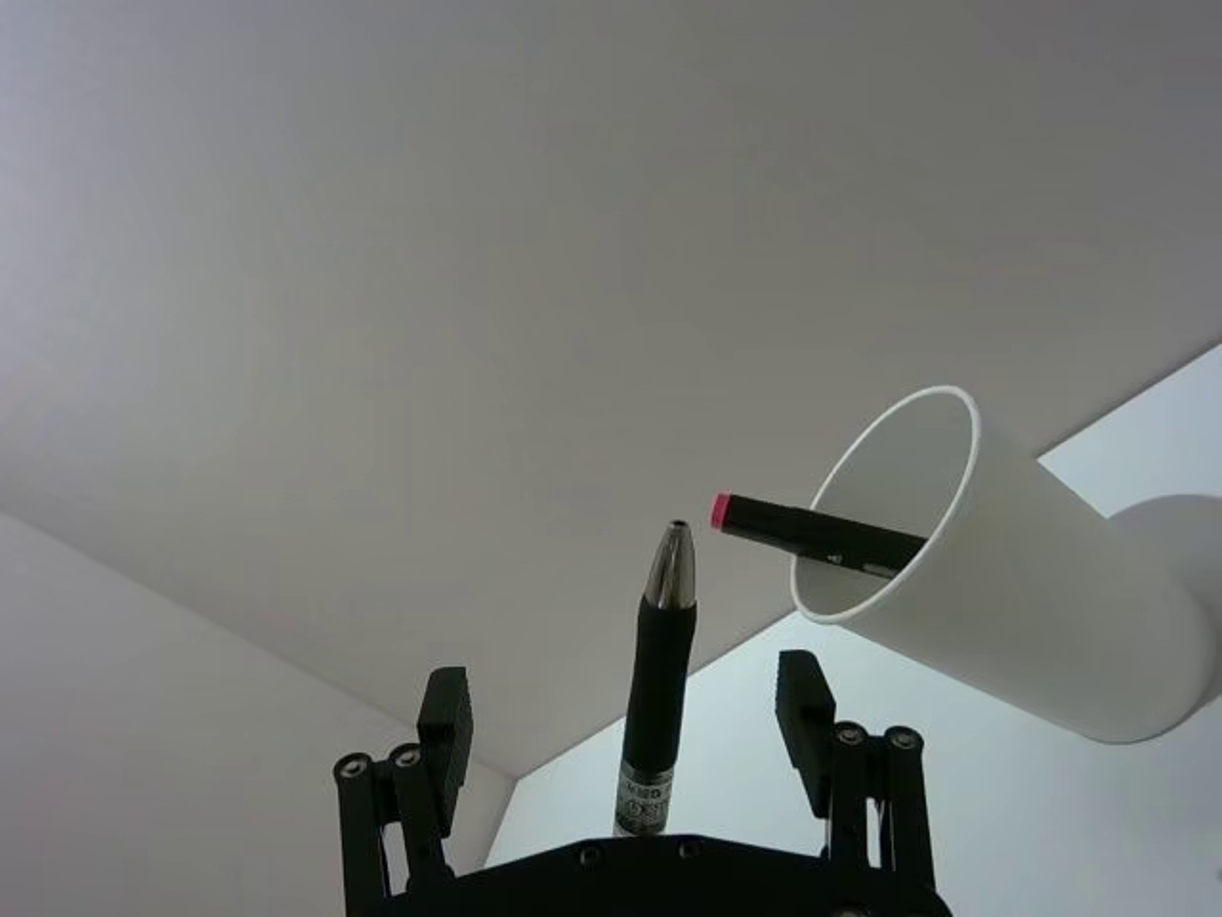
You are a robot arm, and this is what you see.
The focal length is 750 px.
Compared to 3 centimeters, is the plain white paper cup at pixel (1024, 600) wider?
=> Yes.
I'd like the distance from the camera to the plain white paper cup at pixel (1024, 600).
=> That's 21.2 centimeters.
Camera-to-black pen at pixel (669, 602) range?
=> The depth is 14.5 centimeters.
